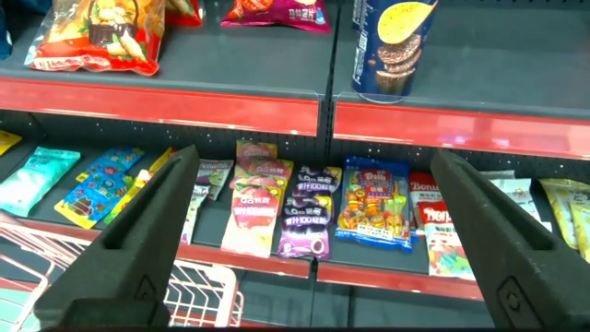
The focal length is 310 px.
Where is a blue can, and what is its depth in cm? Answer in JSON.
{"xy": [396, 21], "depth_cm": 26.9}
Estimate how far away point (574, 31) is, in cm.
44.2
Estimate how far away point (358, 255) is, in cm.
63.9
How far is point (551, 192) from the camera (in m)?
0.724
